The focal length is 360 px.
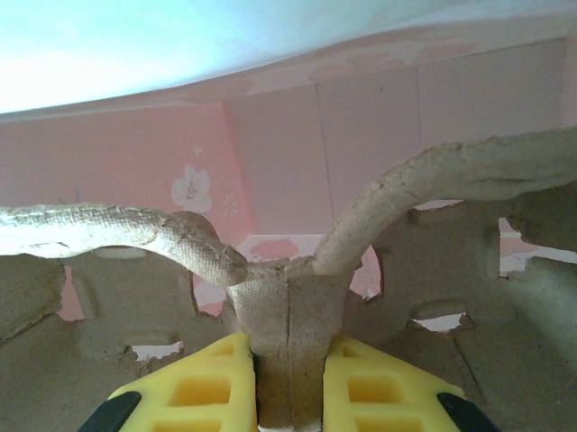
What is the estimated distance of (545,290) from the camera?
106 millimetres

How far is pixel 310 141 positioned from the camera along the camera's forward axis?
262 mm

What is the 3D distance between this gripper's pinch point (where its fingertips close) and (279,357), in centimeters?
1.6

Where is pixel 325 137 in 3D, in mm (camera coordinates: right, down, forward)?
(26, -60, 257)

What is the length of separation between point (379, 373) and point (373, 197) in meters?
0.04

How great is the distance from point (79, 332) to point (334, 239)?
3.89 inches

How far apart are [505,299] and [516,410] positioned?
33 millimetres

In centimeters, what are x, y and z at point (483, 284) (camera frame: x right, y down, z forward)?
(5.9, 2.0, 10.7)

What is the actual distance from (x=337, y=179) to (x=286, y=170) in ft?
0.14

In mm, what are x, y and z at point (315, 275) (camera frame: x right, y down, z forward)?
(6, 12, 76)

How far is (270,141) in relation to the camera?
0.896 feet

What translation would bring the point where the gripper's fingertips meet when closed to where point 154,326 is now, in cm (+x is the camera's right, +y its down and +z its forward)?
(-4.5, 0.0, 2.4)

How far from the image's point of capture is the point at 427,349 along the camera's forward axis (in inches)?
4.34

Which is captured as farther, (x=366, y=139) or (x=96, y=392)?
(x=366, y=139)

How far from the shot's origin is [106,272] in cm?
11.3

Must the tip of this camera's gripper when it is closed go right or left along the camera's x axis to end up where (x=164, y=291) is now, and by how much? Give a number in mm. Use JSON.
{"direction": "left", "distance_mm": 41}

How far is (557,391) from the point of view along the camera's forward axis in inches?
4.17

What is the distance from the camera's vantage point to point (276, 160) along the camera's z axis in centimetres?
27.8

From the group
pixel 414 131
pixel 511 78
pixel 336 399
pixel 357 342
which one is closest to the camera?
pixel 336 399

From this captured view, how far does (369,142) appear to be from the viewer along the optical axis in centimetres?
24.6

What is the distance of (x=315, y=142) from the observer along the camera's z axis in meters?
0.26

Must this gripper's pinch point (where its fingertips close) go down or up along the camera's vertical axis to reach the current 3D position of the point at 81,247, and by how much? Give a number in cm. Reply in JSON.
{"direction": "up", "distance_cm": 2.9}

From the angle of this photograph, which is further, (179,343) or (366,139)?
(366,139)

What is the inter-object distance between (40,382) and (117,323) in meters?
0.03

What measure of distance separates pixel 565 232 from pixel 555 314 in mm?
30

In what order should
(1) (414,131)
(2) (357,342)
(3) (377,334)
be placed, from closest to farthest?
1. (2) (357,342)
2. (3) (377,334)
3. (1) (414,131)
